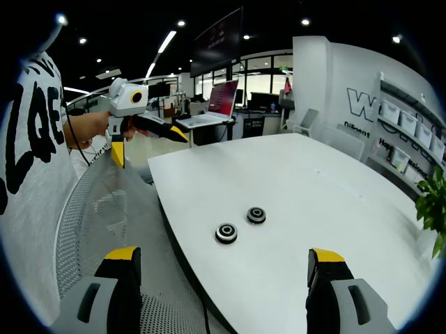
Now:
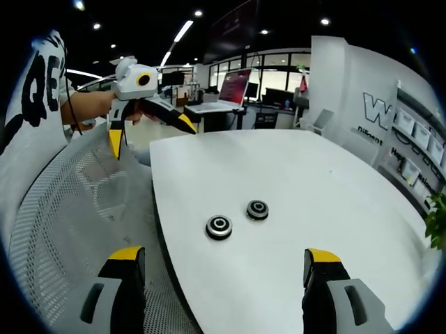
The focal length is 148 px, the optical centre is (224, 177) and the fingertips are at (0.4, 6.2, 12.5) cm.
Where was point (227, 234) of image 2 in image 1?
[234, 238]
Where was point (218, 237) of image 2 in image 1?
[226, 241]
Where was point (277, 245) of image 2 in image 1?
[277, 245]
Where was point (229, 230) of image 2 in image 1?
[235, 235]
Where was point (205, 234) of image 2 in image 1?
[215, 240]
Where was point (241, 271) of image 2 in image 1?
[249, 270]
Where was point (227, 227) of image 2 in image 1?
[233, 233]
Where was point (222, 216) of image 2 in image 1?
[228, 223]
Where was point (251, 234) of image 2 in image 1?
[253, 237]
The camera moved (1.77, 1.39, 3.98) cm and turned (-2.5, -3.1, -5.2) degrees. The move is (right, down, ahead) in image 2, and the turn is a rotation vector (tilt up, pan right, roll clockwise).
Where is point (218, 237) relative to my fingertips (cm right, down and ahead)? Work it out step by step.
In image 1: (226, 241)
Lens distortion: too large to triangulate
Depth ≈ 22.1 cm
Right of the camera ≈ -0.9 cm
Down from the camera ≈ 9.5 cm
From the fingertips = (right, down, depth) − fingertips = (-0.9, 9.5, 22.1) − (0.4, 6.2, 12.5) = (-1.3, 3.3, 9.6) cm
Between the fingers? no
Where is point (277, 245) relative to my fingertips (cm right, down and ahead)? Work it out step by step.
In image 1: (277, 245)
Lens distortion: too large to triangulate
Depth ≈ 22.2 cm
Right of the camera ≈ 9.1 cm
Down from the camera ≈ 11.7 cm
From the fingertips = (right, down, depth) − fingertips = (9.1, 11.7, 22.2) − (0.4, 6.2, 12.5) = (8.7, 5.5, 9.7) cm
Between the fingers? no
